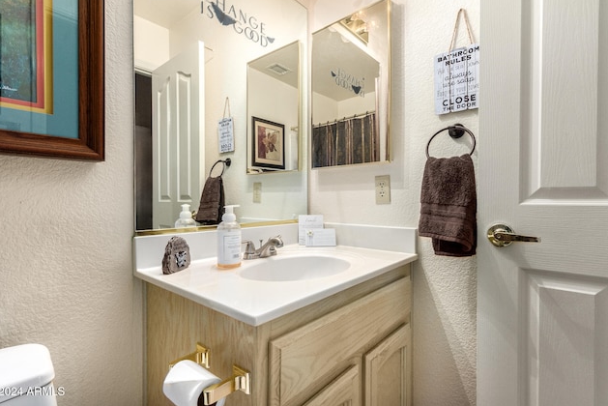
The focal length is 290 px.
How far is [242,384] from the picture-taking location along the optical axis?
61 centimetres

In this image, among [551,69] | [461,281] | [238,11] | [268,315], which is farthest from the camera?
[238,11]

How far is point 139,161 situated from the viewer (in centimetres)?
92

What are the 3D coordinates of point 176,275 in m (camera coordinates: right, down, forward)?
(-0.36, 0.21, 0.84)

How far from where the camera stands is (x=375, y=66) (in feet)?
4.02

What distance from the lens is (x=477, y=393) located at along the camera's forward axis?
3.01 feet

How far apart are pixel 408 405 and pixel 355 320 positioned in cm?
59

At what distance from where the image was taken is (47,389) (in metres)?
0.58

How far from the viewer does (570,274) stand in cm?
77

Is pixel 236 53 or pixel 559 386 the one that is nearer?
pixel 559 386

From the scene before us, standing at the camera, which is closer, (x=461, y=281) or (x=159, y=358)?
(x=159, y=358)

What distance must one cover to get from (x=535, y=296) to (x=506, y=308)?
80mm

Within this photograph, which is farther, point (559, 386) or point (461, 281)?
point (461, 281)

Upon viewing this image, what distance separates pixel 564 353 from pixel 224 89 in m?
1.39

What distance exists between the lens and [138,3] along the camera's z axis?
2.96 feet

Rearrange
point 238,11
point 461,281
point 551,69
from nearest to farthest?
point 551,69 → point 461,281 → point 238,11

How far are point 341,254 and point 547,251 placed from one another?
25.3 inches

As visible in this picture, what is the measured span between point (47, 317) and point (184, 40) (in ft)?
3.04

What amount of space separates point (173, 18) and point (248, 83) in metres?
0.40

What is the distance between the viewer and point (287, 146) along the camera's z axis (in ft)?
4.88

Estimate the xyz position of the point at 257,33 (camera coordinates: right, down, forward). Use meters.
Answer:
(-0.21, -0.77, 1.33)

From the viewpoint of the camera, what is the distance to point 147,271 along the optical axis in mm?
871

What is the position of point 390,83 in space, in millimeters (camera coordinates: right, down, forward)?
(351, -481, 1183)
